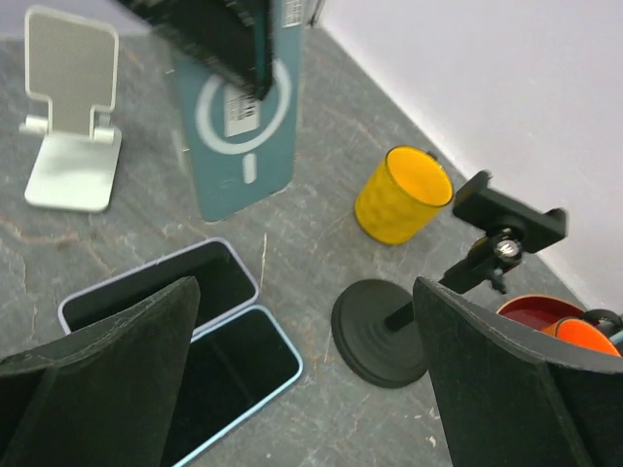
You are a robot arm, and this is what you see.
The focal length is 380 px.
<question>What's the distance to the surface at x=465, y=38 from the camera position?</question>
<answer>22.5 inches</answer>
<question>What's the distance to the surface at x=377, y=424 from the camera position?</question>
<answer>13.3 inches</answer>
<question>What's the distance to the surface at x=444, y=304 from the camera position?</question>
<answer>4.6 inches</answer>
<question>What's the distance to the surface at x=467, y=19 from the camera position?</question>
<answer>22.0 inches</answer>
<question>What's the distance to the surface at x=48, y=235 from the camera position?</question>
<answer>12.7 inches</answer>
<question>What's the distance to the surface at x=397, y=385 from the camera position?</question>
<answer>14.0 inches</answer>
